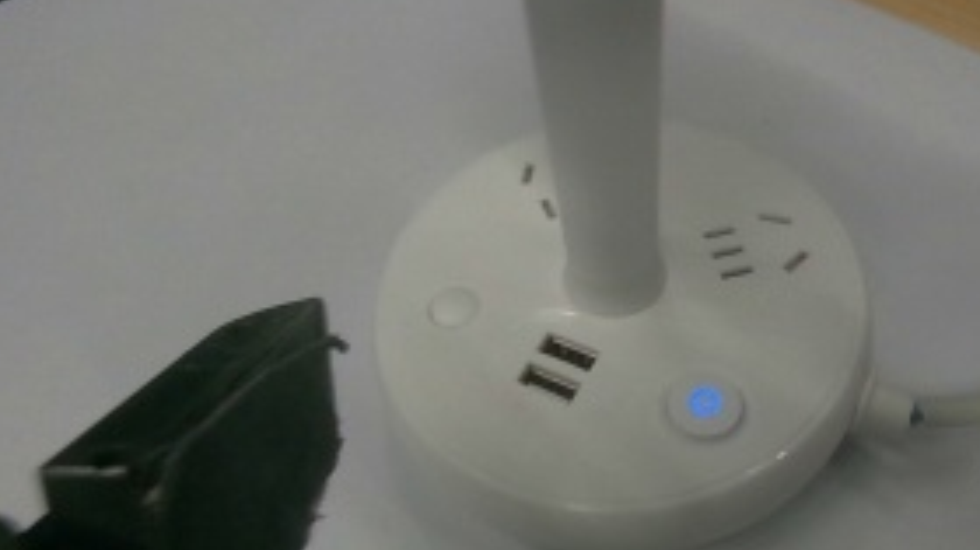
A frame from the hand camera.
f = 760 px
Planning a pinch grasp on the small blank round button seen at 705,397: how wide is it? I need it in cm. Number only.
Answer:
1.6
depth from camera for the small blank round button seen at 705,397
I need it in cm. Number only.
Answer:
15.6
